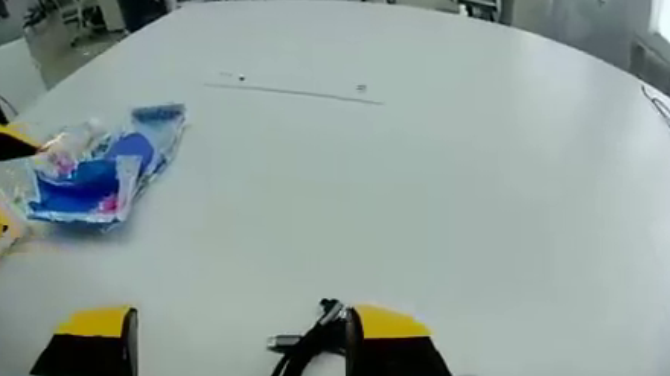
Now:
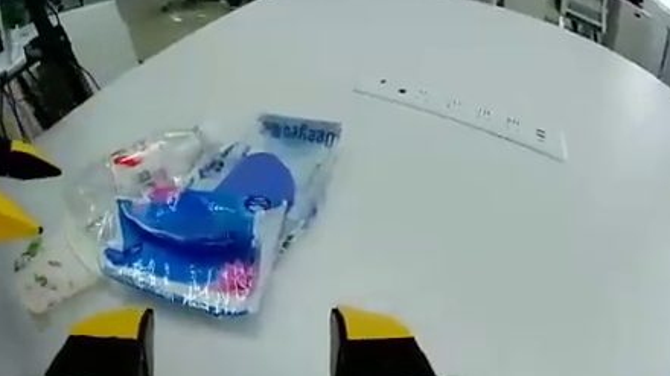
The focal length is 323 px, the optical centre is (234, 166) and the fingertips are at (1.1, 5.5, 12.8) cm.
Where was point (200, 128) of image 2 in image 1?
[88, 122]
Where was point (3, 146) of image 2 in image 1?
out of view
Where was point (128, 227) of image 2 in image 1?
[43, 187]
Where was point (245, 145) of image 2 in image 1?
[121, 131]
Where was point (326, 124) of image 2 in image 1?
[173, 106]
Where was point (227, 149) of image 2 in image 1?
[109, 136]
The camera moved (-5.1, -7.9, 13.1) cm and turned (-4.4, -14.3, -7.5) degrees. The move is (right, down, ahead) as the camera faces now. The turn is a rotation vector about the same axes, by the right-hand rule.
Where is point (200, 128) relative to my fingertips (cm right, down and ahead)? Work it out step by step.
In image 1: (88, 122)
Lens distortion: too large to triangulate
Depth: about 33.3 cm
Right of the camera = (x - centre x) * depth / focal length = (200 - 234) * 33.3 / 323 = -3.5 cm
Down from the camera = (y - centre y) * depth / focal length = (128 - 166) * 33.3 / 323 = -3.9 cm
From the fingertips = (right, down, depth) - fingertips = (-3.5, -3.9, 33.3) - (1.1, 5.5, 12.8) = (-4.6, -9.4, 20.5) cm
If I closed now, would that point be between the fingertips? no
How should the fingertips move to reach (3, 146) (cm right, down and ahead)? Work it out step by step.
In image 1: out of view, so can't triangulate
Depth: about 20.7 cm
Right of the camera: about -18.2 cm
Down from the camera: about -1.6 cm
From the fingertips = (right, down, depth) - fingertips = (-18.2, -1.6, 20.7) - (1.1, 5.5, 12.8) = (-19.3, -7.1, 7.9) cm
If I closed now, would that point be between the fingertips? no
